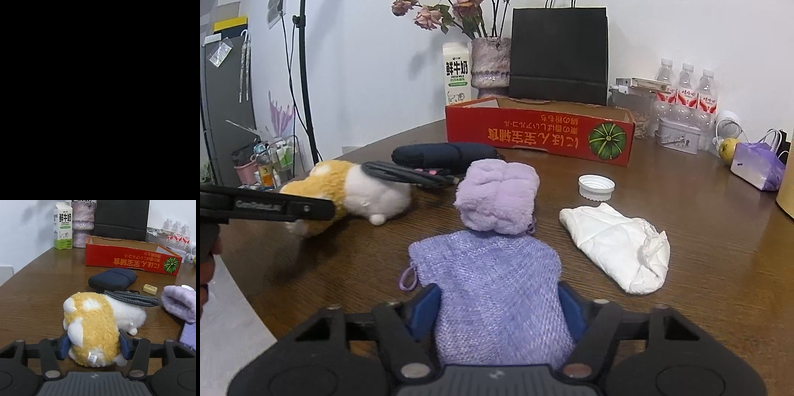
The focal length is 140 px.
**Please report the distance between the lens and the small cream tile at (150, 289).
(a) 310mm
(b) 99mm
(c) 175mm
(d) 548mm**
a

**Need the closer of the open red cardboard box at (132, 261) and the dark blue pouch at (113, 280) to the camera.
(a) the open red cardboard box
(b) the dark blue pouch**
b

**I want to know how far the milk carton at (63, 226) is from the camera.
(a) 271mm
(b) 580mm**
b

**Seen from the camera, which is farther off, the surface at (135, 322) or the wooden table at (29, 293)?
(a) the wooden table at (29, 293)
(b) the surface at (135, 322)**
a

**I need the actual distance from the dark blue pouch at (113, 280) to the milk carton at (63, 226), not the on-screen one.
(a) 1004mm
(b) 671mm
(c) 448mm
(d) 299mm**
c

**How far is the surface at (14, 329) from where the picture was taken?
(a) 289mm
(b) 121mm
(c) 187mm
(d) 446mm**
c

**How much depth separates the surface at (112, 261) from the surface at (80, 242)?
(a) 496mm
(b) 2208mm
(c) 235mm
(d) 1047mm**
c

